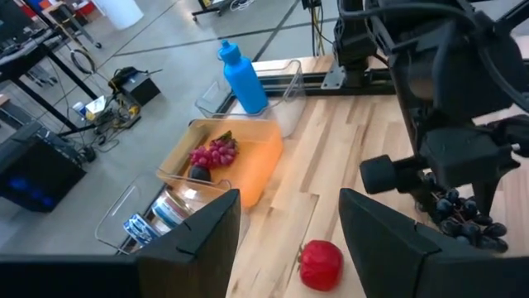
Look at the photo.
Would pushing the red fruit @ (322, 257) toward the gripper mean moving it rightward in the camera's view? no
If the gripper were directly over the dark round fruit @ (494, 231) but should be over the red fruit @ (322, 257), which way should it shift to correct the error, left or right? left
